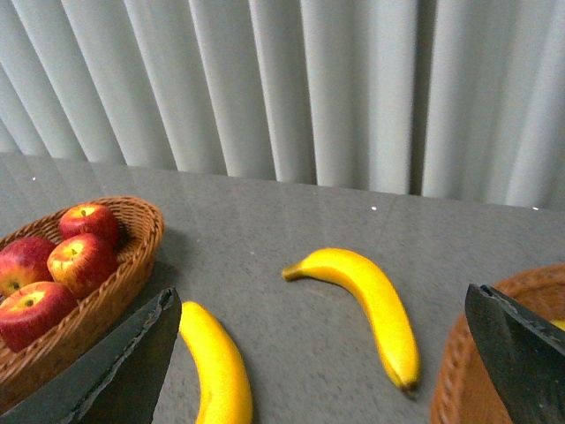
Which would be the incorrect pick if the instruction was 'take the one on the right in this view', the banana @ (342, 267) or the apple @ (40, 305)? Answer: The apple.
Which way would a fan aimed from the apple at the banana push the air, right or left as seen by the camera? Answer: Right.
